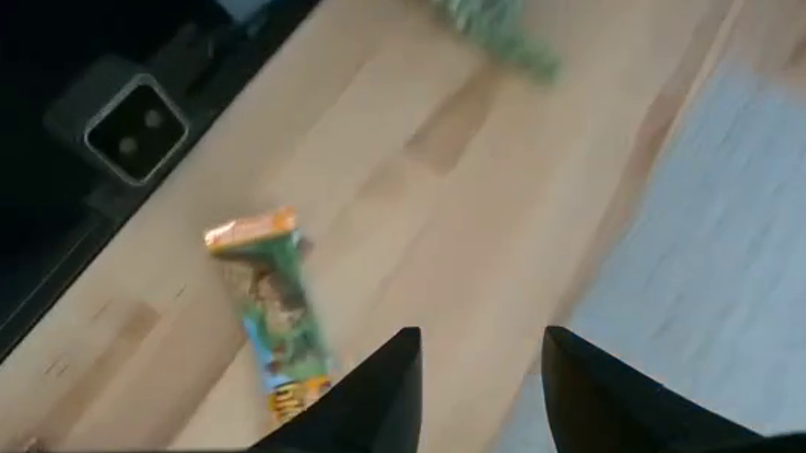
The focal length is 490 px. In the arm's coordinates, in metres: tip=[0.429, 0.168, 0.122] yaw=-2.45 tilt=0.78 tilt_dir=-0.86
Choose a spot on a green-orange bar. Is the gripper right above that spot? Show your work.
Green-orange bar: at (278, 328)
Where the gripper would land: (463, 416)
Gap right in the picture ≈ -0.086 m
Gap up in the picture ≈ 0.036 m
Picture right, in the arm's axes = (cos(yaw), sin(yaw)) = (cos(-2.45), sin(-2.45)) = (-0.770, -0.638)
Picture up, in the arm's axes = (-sin(yaw), cos(yaw)) = (0.638, -0.770)
Move = gap right × picture right + gap up × picture up = -0.086 × (-0.770, -0.638) + 0.036 × (0.638, -0.770) = (0.089, 0.027) m
Target = tip + move = (0.429, 0.168) + (0.089, 0.027) = (0.518, 0.195) m
Length of the move = √(0.089² + 0.027²) = 0.093 m
Lined up (within 0.02 m)? 0.093 ≥ 0.02, so no
